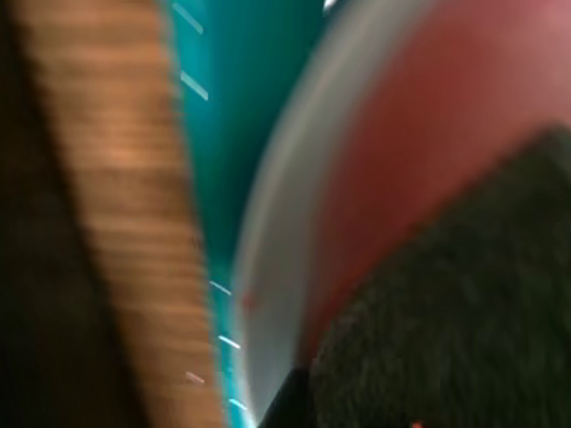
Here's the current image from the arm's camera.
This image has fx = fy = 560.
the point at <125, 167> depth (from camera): 9 cm
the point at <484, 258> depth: 8 cm
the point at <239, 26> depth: 8 cm
